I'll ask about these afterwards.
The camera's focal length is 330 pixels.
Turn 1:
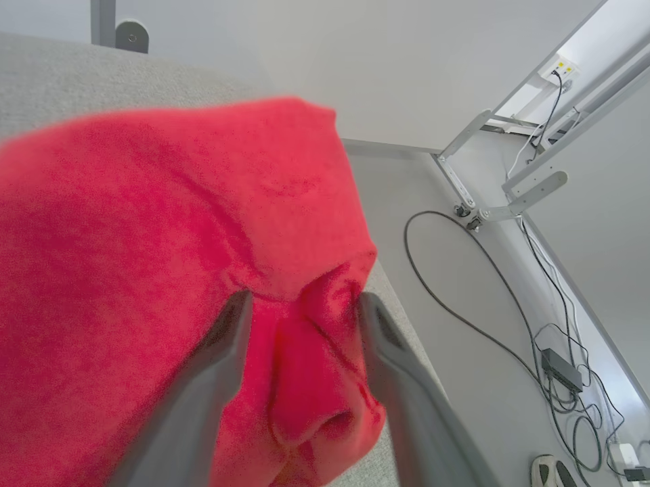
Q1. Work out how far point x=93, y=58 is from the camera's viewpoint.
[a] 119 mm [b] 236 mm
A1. b

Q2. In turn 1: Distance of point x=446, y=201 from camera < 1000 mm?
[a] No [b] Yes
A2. b

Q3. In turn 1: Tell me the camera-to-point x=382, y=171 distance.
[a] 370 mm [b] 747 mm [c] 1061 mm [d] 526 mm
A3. b

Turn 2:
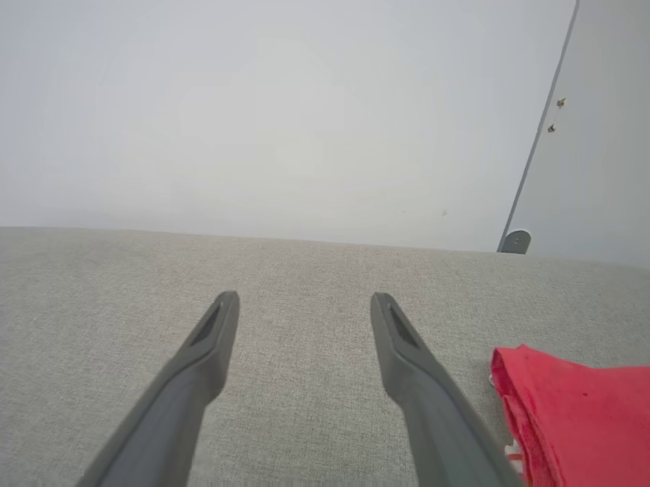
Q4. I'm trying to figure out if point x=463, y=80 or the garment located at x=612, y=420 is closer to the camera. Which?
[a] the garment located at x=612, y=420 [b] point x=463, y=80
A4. a

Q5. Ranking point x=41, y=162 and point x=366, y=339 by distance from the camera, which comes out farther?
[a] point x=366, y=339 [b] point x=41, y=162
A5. b

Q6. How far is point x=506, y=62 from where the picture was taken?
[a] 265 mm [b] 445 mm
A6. b

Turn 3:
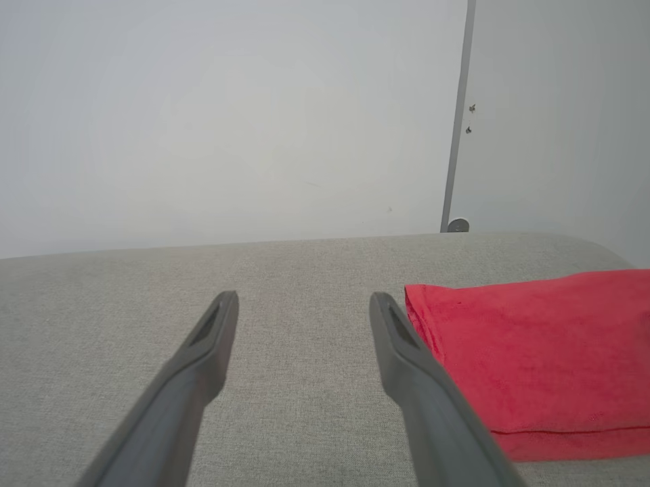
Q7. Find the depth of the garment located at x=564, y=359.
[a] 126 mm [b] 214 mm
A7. b

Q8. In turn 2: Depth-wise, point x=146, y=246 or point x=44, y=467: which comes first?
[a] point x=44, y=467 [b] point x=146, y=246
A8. a

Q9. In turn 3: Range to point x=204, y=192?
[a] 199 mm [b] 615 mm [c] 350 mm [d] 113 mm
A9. b

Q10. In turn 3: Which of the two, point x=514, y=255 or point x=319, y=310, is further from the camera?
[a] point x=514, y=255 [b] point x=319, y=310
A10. a

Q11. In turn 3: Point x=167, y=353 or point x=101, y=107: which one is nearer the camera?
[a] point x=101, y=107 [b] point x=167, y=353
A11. b

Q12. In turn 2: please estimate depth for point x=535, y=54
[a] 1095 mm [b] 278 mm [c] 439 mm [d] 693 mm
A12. c

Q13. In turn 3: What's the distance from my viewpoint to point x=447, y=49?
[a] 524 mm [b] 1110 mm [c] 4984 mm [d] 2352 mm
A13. a

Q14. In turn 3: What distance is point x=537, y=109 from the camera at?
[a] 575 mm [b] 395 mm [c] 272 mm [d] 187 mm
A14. a

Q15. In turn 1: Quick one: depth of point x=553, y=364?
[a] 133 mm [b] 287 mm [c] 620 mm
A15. c

